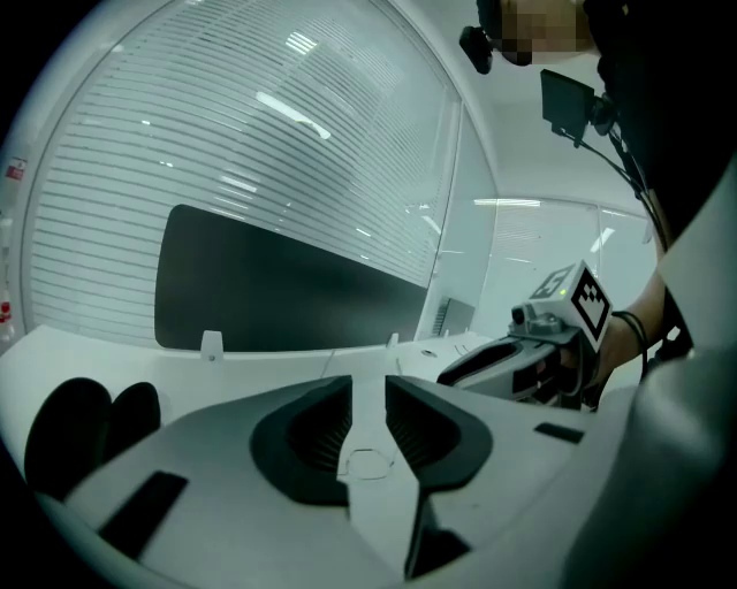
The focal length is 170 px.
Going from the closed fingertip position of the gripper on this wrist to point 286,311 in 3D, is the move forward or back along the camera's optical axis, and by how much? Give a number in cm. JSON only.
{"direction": "forward", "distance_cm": 20.8}

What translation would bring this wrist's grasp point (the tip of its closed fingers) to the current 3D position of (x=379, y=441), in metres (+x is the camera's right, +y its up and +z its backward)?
(0.009, -0.150, -0.087)

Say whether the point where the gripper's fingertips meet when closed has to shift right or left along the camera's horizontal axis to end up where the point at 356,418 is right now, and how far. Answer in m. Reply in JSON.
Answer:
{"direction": "left", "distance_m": 0.025}

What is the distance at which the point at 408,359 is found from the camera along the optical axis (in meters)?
0.520

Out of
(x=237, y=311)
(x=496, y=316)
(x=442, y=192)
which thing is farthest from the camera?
(x=496, y=316)

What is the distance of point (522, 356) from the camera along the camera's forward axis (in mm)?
114

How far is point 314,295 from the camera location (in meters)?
0.354

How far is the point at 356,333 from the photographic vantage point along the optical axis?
0.464 meters

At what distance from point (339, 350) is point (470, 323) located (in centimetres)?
133.2

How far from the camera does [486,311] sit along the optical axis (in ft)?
4.769

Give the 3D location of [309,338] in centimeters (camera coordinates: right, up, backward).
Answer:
(-12.9, -9.9, -36.9)

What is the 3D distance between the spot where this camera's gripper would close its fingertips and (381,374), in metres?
0.314

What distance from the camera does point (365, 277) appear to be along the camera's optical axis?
43.8cm

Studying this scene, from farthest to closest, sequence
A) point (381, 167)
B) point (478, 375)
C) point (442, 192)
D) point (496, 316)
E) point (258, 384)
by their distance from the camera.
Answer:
1. point (496, 316)
2. point (442, 192)
3. point (381, 167)
4. point (258, 384)
5. point (478, 375)

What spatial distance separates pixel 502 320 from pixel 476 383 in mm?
1683

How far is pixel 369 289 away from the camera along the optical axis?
0.457m

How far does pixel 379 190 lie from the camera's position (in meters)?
0.457

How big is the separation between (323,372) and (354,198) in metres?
0.420

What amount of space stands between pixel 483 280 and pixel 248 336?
5.806 ft

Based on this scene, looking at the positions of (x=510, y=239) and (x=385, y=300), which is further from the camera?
(x=510, y=239)

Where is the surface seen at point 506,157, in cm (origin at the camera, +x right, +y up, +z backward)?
(153.4, 152.3, -130.6)

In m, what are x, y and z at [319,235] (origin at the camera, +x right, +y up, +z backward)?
(-0.111, 0.137, -0.383)

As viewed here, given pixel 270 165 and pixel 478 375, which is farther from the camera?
pixel 270 165

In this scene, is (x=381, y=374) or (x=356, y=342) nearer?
(x=381, y=374)

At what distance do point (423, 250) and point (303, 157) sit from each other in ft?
1.705

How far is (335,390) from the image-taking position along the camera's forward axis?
0.315 feet

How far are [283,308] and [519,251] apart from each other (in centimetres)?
195.9
